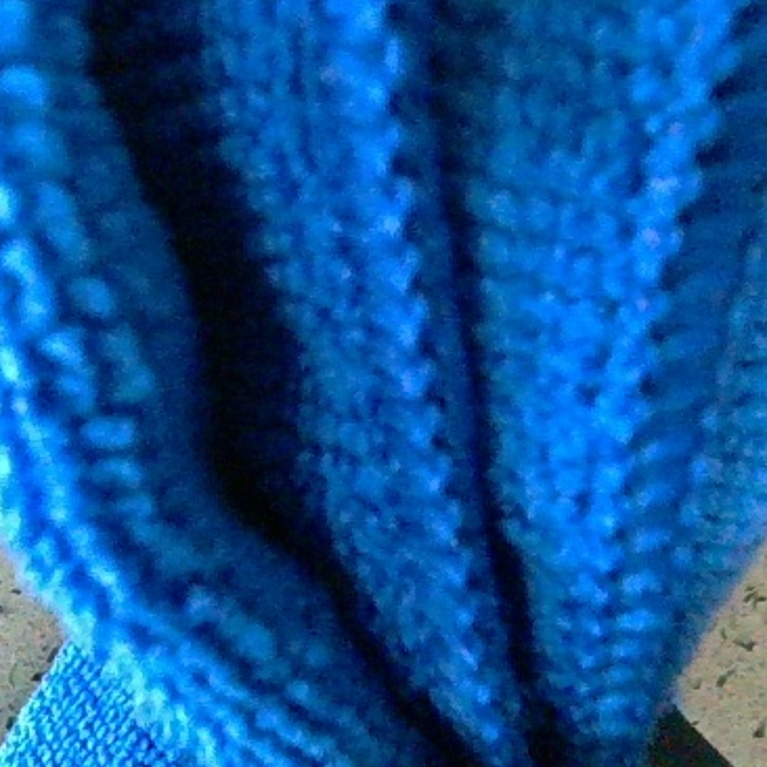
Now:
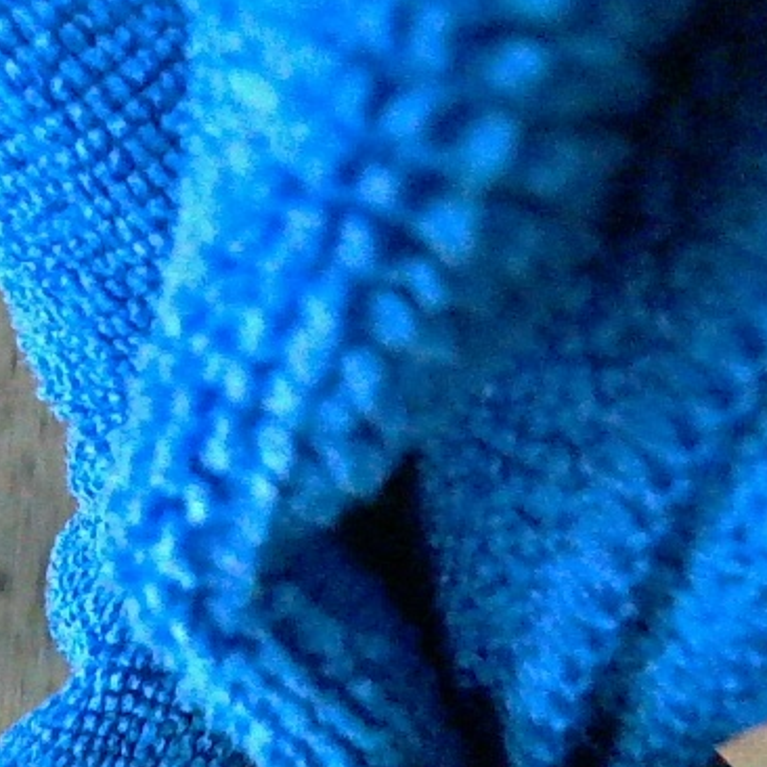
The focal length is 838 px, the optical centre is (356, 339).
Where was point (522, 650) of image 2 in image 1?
on the gripper
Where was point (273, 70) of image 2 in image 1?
out of view
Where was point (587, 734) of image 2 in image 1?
on the gripper
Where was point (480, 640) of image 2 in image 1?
on the gripper
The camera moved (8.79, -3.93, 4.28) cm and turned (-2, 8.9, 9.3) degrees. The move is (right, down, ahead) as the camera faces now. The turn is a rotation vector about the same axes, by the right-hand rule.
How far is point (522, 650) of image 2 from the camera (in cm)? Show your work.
Match in image 1: it moves with the camera, so can't triangulate
Estimated depth ~ 6.3 cm
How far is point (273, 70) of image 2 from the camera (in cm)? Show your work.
Match in image 1: out of view, so can't triangulate
Estimated depth ~ 4.5 cm
